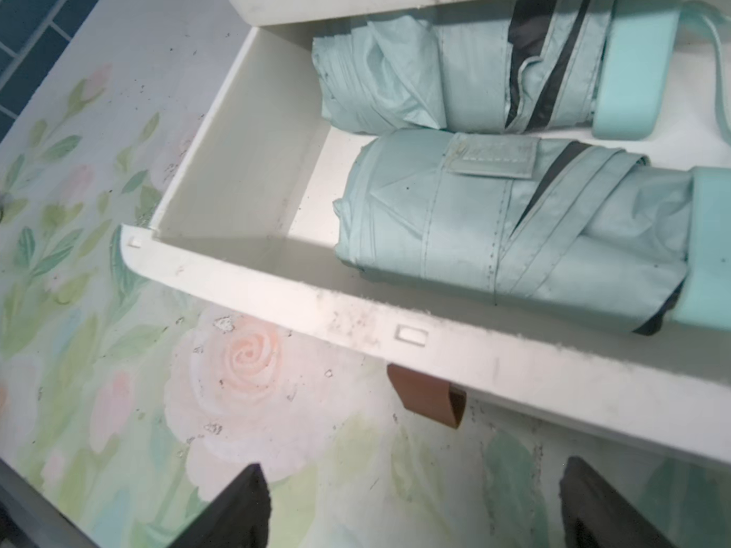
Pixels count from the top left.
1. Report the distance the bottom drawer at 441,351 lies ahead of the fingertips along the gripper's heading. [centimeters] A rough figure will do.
Around 1 centimeter
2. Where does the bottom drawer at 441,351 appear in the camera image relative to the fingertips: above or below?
Above
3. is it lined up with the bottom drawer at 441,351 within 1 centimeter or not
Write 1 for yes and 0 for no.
0
